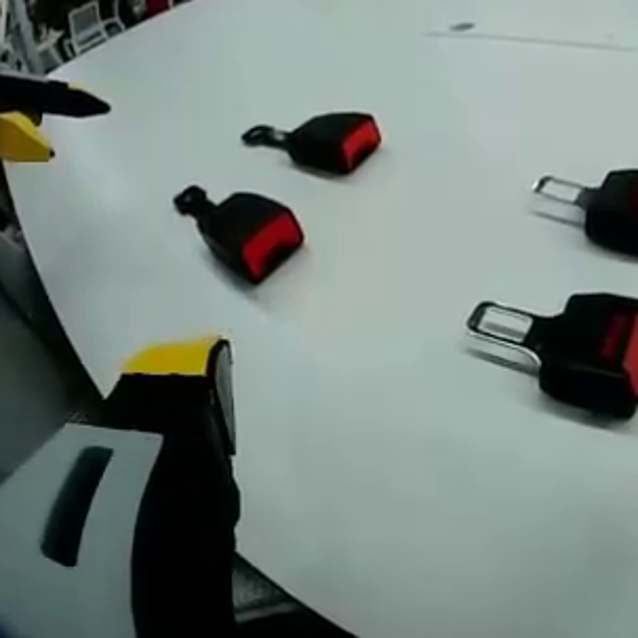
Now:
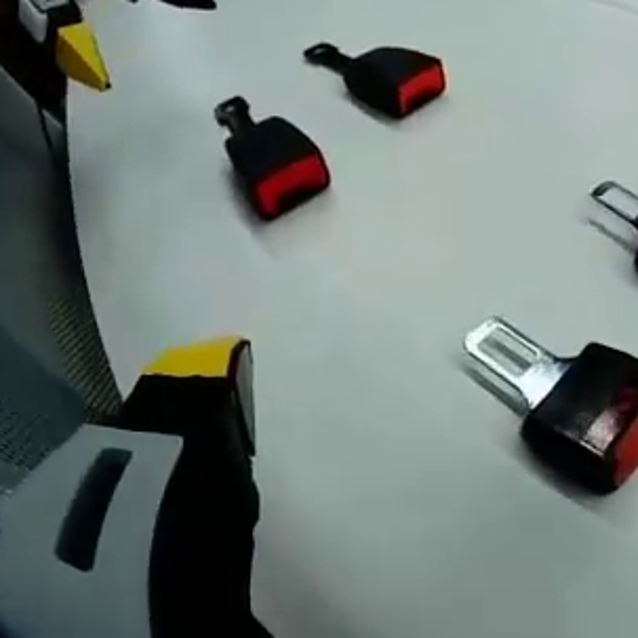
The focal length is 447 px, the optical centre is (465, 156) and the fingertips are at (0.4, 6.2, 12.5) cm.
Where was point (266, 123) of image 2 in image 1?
[228, 201]
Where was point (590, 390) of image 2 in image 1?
[584, 331]
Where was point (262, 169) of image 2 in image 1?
[240, 238]
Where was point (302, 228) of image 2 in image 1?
[288, 282]
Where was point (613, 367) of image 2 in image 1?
[597, 308]
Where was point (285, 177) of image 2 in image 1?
[263, 240]
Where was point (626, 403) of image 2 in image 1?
[617, 329]
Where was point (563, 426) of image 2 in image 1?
[570, 362]
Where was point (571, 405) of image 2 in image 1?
[572, 346]
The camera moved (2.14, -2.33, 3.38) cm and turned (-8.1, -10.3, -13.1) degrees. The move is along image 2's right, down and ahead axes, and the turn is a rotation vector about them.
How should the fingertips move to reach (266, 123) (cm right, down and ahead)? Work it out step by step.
In image 1: (228, 201)
Lens distortion: too large to triangulate
Depth by eye ≈ 27.9 cm
Right of the camera ≈ -13.4 cm
Down from the camera ≈ -2.2 cm
From the fingertips = (right, down, depth) - fingertips = (-13.4, -2.2, 27.9) - (0.4, 6.2, 12.5) = (-13.8, -8.4, 15.4) cm
Between the fingers? no
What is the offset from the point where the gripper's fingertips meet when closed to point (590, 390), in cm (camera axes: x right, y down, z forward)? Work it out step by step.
In image 1: (584, 331)
Lens distortion: too large to triangulate
Depth by eye ≈ 14.2 cm
Right of the camera ≈ 4.6 cm
Down from the camera ≈ 8.5 cm
From the fingertips = (right, down, depth) - fingertips = (4.6, 8.5, 14.2) - (0.4, 6.2, 12.5) = (4.2, 2.3, 1.7) cm
Between the fingers? no
